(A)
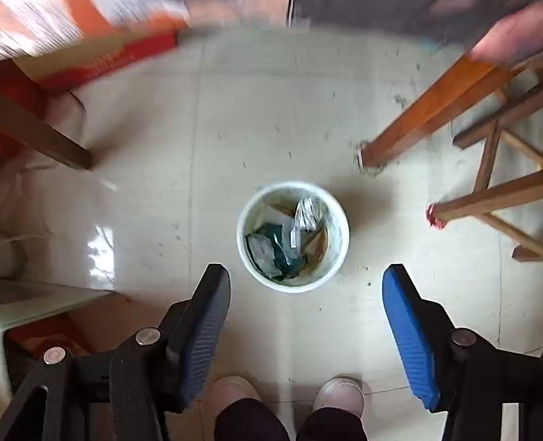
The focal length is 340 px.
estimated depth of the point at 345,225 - 55.2 cm
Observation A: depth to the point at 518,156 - 77.3 cm
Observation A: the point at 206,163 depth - 73.2 cm
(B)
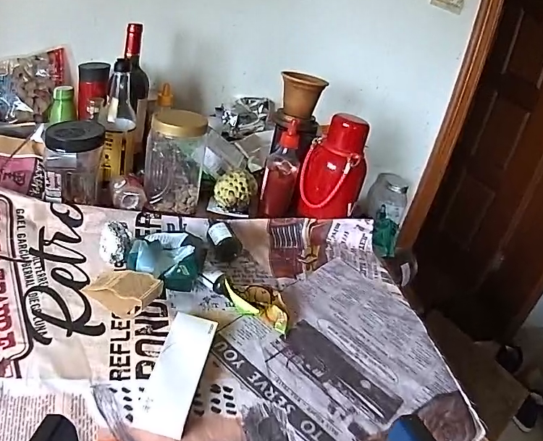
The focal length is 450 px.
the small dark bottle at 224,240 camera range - 62.7 cm
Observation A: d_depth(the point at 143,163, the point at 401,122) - 20.9 cm
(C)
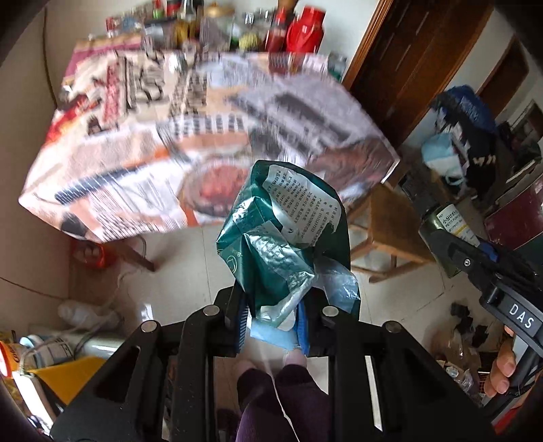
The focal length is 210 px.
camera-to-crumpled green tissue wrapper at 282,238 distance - 9.3 cm
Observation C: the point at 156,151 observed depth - 26.4 cm
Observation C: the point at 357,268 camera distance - 89.0 cm
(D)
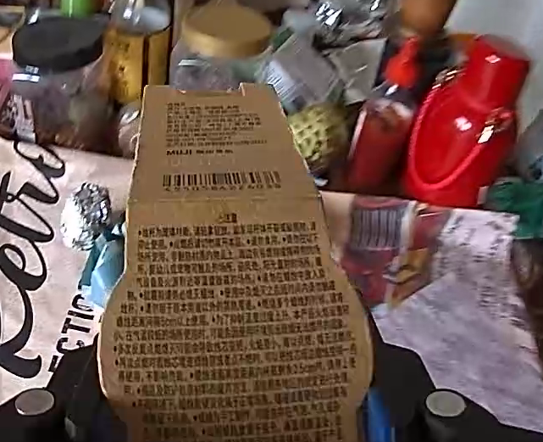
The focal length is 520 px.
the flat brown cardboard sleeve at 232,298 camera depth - 9.5 cm
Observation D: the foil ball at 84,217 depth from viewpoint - 42.6 cm
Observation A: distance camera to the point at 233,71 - 75.7 cm
